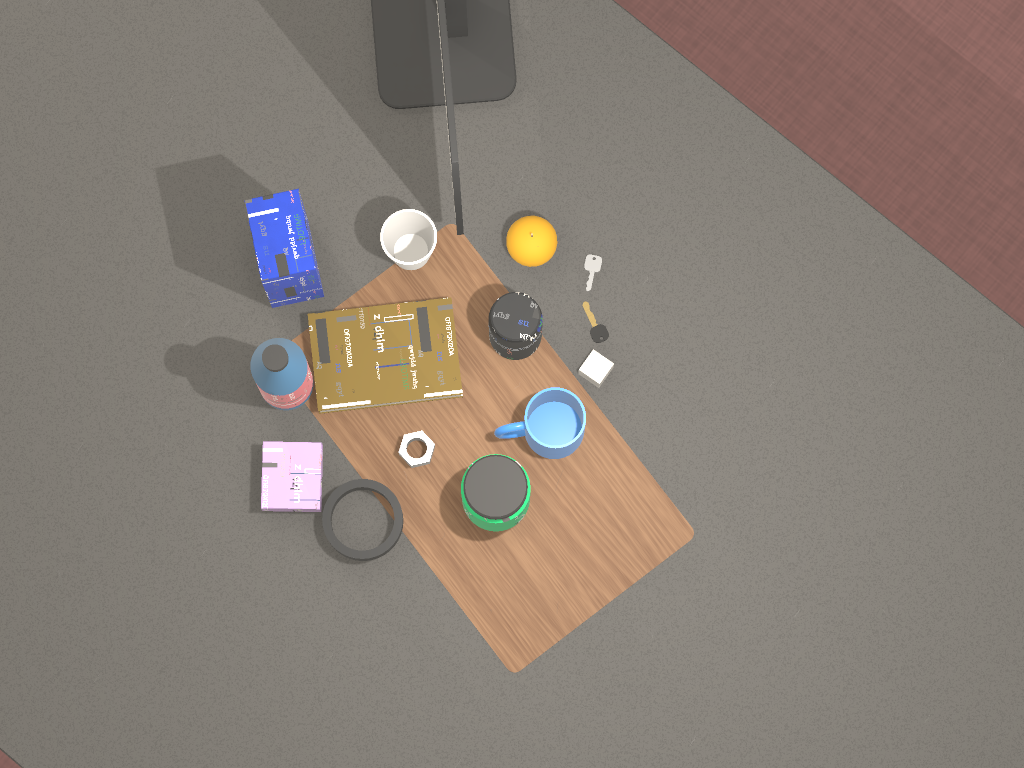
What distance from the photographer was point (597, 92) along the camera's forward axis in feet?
12.32

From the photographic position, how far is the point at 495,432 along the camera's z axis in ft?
11.89

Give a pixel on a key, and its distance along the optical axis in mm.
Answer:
(596, 328), 3702 mm

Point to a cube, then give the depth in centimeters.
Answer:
(596, 368), 366.7 centimeters

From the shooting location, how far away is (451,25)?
12.151ft

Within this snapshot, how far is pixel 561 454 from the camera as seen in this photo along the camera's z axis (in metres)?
3.65

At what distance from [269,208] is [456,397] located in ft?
1.10

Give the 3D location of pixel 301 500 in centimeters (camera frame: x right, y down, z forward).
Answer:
(-25.0, 13.9, 364.2)

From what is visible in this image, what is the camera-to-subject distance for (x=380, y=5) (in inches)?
148.12

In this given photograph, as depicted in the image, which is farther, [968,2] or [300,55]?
[968,2]

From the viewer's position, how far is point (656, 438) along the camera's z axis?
368.3cm

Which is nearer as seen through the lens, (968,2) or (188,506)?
(188,506)

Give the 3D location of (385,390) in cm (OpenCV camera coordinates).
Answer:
(-15.2, 0.8, 367.0)

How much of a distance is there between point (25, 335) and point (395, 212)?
1.563 feet

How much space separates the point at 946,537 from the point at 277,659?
81.2 cm

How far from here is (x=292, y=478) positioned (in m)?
3.65

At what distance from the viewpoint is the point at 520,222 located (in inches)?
144.80

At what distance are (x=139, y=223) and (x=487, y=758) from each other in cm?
77.4
